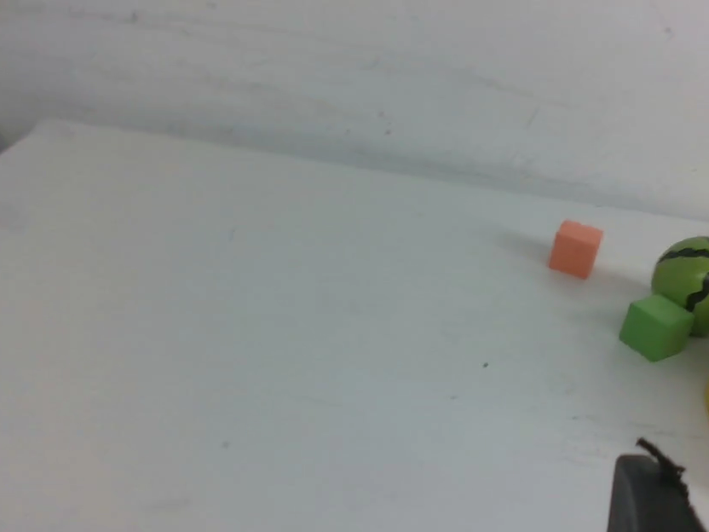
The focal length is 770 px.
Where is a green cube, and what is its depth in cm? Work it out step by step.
Position in the image: (657, 326)
Endpoints: (627, 314), (685, 343)
Size in the image = sqrt((685 - 627)^2 + (343 - 314)^2) = 65 px
Physical size ≈ 4.7 cm
Depth = focal length * physical size / size in the image = 770 * 4.7 / 65 = 55.7 cm
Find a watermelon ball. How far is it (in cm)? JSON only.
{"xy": [706, 275], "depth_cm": 56.6}
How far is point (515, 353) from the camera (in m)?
0.536
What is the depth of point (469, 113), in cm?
79.0
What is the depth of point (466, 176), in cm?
82.8
